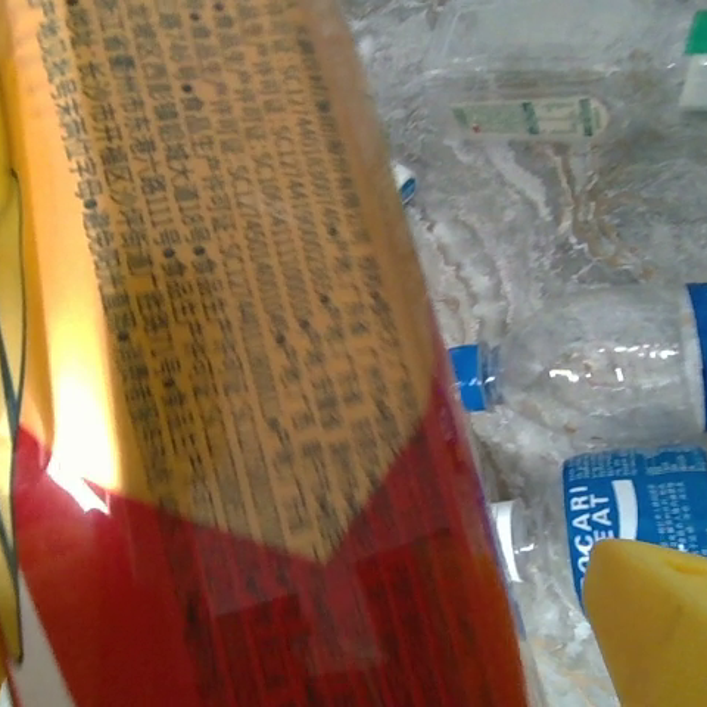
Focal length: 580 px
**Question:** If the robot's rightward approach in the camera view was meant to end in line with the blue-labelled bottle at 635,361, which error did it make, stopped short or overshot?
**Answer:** Stopped short.

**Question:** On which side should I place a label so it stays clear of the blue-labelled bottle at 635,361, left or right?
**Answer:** Left.

